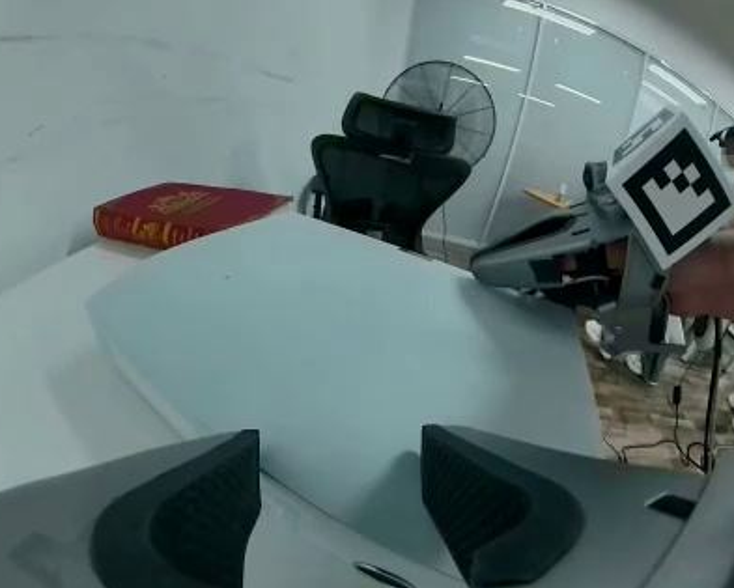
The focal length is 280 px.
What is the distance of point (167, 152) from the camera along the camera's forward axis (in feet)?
1.482

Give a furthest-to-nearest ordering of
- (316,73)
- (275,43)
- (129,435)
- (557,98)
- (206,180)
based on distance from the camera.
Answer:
(557,98)
(316,73)
(275,43)
(206,180)
(129,435)

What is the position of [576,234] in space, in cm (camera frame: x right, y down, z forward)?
(14.9, -4.2, 17.6)

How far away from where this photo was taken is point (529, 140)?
2105mm

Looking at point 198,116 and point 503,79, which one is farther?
point 503,79

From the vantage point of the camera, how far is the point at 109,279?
256 millimetres

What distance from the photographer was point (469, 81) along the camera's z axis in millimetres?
1484

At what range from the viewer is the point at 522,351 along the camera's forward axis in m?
0.150

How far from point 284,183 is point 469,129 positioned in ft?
4.295

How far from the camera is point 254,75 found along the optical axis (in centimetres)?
65.2

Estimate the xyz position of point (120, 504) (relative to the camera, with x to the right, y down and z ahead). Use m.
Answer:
(-0.048, 0.043, 0.035)

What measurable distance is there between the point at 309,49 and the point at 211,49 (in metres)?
0.643

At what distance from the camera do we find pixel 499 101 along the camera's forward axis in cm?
198.4

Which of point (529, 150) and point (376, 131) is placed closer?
point (376, 131)

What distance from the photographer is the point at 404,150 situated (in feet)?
2.463

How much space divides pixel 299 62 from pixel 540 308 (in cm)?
118.3

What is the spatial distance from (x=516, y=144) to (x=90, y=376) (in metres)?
2.840

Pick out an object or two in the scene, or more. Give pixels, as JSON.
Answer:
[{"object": "laptop", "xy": [331, 340]}]
